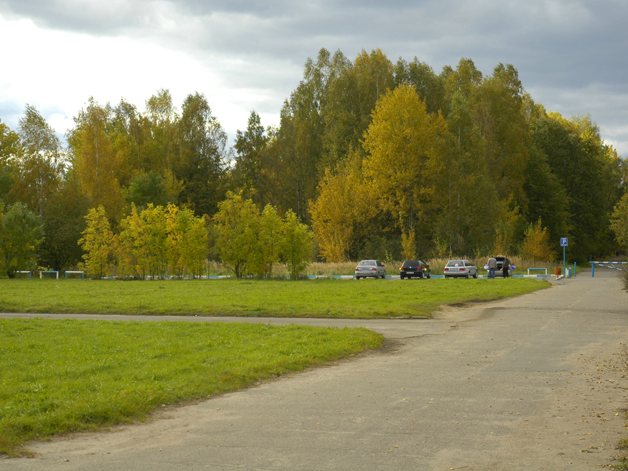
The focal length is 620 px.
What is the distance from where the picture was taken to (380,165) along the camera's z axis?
54.3 metres

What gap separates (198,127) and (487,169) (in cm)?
3498

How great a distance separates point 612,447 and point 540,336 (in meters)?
9.69

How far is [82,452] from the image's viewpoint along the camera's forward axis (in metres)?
6.83

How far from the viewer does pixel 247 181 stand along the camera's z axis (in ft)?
260

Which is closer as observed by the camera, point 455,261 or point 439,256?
point 455,261

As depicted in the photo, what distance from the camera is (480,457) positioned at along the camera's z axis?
6.40 metres

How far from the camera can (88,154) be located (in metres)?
63.5

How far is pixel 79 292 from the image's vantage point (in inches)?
1195

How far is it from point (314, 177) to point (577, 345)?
5667 centimetres

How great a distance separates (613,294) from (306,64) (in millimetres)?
48791

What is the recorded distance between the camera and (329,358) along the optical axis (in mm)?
12973

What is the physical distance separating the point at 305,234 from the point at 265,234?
281 cm

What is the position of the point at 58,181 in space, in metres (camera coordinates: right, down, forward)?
(-24.99, -5.29, 61.72)

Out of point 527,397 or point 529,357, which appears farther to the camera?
point 529,357

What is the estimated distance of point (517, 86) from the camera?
68.5 meters

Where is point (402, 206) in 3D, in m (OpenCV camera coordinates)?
(7.86, -2.58, 55.45)

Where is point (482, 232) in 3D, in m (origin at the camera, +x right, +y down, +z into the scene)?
(15.43, -0.24, 56.77)

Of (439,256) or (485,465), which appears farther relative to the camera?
(439,256)

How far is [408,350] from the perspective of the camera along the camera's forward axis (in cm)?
1405

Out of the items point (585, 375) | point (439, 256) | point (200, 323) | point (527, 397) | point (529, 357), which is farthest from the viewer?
point (439, 256)

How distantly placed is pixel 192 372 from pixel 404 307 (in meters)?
12.6

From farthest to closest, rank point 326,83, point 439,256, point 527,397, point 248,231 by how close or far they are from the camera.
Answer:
point 326,83 → point 439,256 → point 248,231 → point 527,397
